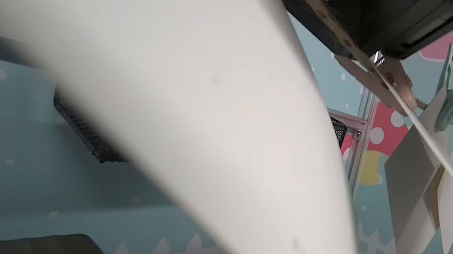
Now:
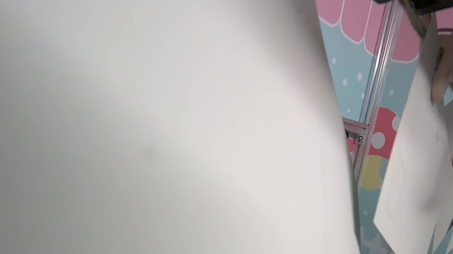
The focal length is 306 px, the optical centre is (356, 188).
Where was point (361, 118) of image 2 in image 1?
[360, 113]
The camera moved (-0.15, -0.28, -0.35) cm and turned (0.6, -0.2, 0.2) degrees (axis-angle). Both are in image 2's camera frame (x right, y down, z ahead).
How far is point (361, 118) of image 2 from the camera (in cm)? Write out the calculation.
In image 1: (360, 113)
Lens distortion: small
With the camera's turn undone = (360, 113) rotated by (-0.6, 0.2, -0.2) degrees = (361, 116)
Parallax in y = 116 − 118 = -2 px, too small to triangulate
Estimated depth ≈ 90.2 cm
